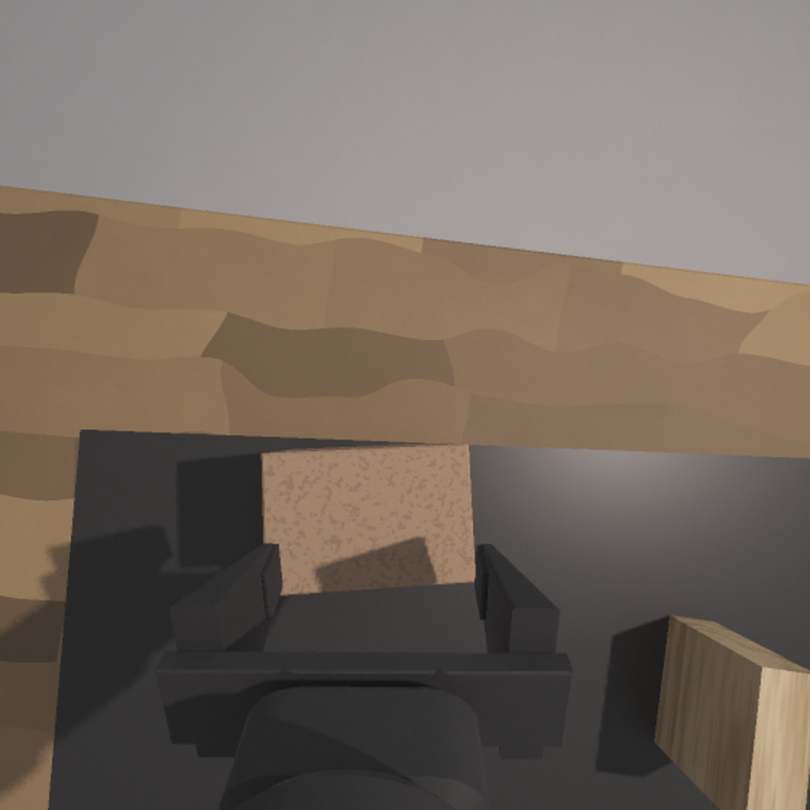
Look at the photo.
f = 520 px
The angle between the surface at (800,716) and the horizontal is 0 degrees.
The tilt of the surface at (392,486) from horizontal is 0 degrees.
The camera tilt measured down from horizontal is 84 degrees.
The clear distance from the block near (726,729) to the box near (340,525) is 13.3 centimetres.
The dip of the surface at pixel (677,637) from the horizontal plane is 90 degrees.
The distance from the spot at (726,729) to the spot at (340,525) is 19.9 centimetres.
